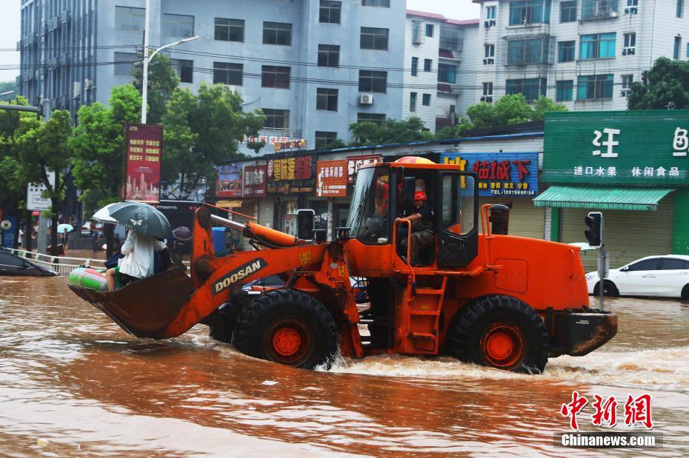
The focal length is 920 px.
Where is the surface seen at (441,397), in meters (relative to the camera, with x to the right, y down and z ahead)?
(1.04, 1.80, 9.77)

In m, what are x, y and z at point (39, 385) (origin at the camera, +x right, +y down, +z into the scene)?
(-3.11, 1.60, 9.35)

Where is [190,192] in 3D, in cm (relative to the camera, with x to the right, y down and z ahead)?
(-969, -228, 5753)

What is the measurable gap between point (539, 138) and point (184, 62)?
39.3 meters

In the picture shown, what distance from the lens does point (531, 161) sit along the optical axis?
33.8 m

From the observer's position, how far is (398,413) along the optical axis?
875 cm

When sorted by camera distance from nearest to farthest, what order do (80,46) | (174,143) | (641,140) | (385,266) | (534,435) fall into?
1. (534,435)
2. (385,266)
3. (641,140)
4. (174,143)
5. (80,46)

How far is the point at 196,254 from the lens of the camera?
1159 cm

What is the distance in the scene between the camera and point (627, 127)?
3186 centimetres

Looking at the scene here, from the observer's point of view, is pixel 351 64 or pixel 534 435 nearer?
pixel 534 435

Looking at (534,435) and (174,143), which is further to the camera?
(174,143)

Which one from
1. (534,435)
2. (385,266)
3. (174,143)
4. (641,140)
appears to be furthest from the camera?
(174,143)

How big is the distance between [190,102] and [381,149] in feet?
54.8

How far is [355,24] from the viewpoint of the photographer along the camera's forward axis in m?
69.1

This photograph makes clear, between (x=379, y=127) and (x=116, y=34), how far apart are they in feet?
65.1

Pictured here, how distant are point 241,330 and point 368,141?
54618 millimetres

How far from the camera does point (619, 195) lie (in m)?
31.7

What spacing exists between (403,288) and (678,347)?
6.93 meters

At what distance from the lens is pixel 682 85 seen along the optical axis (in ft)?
183

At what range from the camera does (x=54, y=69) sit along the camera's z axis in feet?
249

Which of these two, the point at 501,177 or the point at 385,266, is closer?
the point at 385,266

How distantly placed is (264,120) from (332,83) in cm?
1287

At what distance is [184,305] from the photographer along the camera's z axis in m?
11.4
